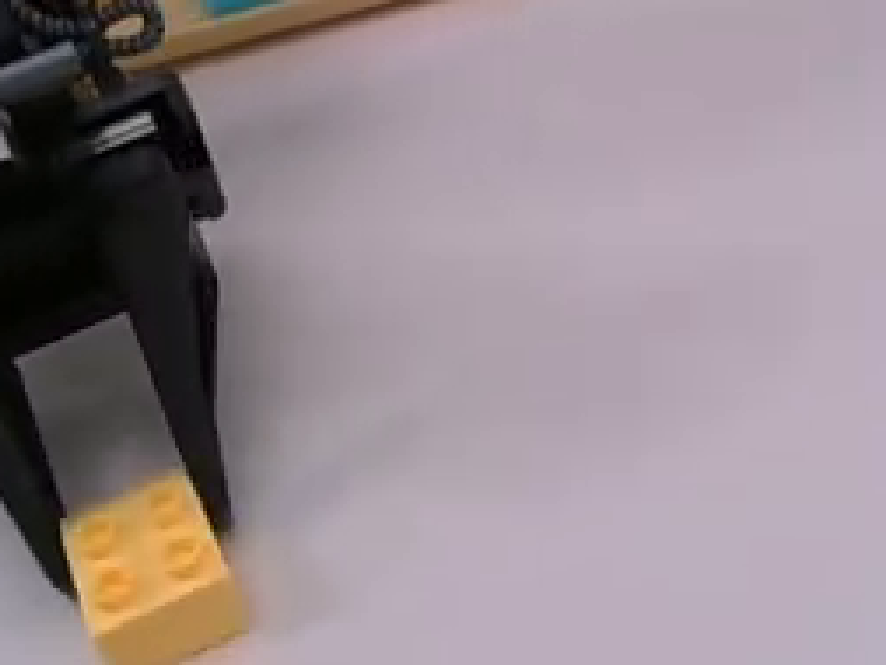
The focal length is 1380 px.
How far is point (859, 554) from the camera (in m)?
0.29
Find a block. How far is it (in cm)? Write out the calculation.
Position in the image: (155, 586)
Edges: (115, 501), (186, 657)
Apparent span = sqrt((186 - 115)**2 + (657 - 501)**2) = 171 px
Physical span ~ 3.8 cm
Distance = focal length * physical span / apparent span = 1380 * 3.8 / 171 = 30.7 cm
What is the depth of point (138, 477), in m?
0.35
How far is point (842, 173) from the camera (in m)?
0.40
